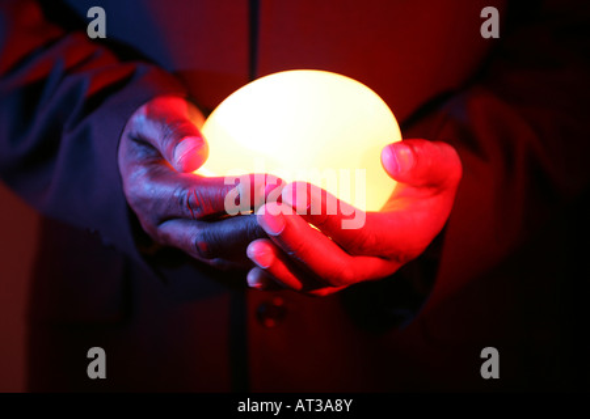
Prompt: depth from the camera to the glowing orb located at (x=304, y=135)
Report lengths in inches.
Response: About 16.7 inches.

